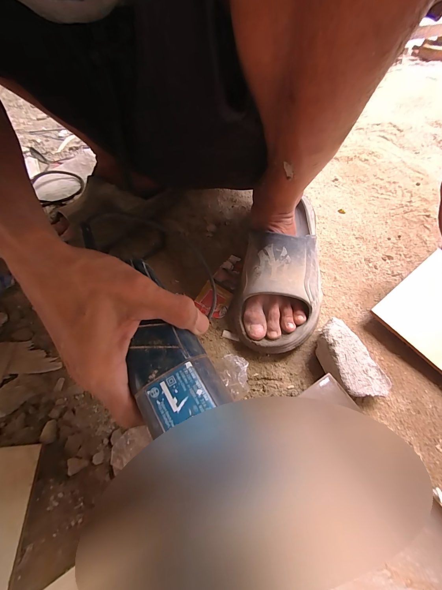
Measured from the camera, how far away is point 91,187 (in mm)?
440

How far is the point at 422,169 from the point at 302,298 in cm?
54.6

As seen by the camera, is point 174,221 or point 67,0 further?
point 174,221

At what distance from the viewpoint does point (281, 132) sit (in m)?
0.214

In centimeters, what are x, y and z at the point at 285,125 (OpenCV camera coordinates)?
(5.0, -13.3, 20.3)

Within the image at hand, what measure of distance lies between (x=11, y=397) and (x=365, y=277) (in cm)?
54.5

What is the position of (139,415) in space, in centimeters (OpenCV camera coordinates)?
(-6.0, 8.8, 19.0)

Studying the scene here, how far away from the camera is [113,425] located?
1.073 feet

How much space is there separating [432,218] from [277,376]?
1.428 feet

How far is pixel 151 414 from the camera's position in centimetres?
17.4

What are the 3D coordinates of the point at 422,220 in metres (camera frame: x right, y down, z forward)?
(0.389, -0.144, 0.499)

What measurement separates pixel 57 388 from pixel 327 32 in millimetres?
427

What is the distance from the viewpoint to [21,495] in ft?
0.881

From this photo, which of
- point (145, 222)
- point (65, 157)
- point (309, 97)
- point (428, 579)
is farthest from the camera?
point (65, 157)

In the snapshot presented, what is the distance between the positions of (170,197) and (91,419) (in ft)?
1.320

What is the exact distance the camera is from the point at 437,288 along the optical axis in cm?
45.6

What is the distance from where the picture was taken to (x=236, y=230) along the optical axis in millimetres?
502

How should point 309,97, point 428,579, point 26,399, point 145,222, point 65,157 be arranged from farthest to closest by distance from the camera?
point 65,157, point 145,222, point 26,399, point 428,579, point 309,97

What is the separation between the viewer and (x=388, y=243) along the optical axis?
47.5 centimetres

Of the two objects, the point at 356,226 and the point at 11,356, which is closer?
the point at 11,356

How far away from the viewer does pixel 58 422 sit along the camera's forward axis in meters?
0.321

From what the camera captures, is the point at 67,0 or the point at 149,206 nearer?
the point at 67,0

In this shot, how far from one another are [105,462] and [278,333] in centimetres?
26.2
